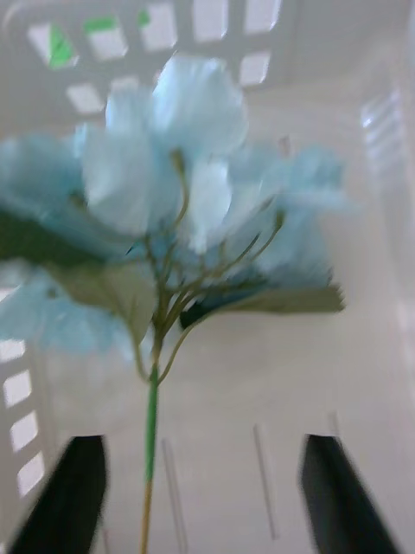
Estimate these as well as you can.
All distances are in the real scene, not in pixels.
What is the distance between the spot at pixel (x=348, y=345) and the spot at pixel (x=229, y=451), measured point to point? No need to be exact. 10 centimeters
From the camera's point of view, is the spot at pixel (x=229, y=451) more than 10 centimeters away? yes
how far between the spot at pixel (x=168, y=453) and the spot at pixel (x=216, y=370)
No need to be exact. 6 centimeters
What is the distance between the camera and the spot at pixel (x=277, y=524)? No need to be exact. 22 centimeters
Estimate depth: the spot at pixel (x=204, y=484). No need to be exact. 22 centimeters
